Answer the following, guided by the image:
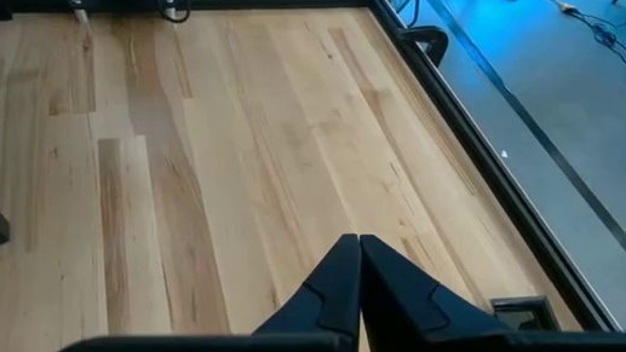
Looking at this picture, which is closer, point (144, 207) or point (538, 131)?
point (144, 207)

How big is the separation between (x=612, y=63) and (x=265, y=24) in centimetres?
286.3

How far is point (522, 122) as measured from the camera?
1981mm

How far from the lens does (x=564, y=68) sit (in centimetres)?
237.1

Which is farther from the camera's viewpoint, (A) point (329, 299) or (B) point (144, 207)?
(B) point (144, 207)

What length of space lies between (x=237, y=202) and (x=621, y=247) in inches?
72.86

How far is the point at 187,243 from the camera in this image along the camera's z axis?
0.352m

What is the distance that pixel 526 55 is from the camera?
93.98 inches

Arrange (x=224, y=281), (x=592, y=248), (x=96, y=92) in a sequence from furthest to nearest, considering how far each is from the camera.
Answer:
(x=592, y=248), (x=96, y=92), (x=224, y=281)

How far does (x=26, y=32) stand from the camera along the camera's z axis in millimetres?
475

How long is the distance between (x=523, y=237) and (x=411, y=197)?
13.1 centimetres

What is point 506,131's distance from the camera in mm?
1910

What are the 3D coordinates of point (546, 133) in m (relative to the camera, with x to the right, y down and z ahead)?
(1.196, -0.216, 1.961)

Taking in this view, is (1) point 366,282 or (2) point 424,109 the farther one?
(2) point 424,109

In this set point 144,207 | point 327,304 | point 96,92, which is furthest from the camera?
point 96,92

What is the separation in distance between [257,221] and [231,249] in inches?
1.46

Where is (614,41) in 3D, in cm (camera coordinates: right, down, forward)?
(212.5, -94.7, 268.5)

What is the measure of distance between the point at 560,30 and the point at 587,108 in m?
0.798

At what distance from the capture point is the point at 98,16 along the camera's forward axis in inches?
20.29

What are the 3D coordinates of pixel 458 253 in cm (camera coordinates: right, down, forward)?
(14.9, 8.0, 39.5)

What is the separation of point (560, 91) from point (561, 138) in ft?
1.377

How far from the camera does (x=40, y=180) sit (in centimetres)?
36.4

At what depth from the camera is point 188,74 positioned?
0.480 metres
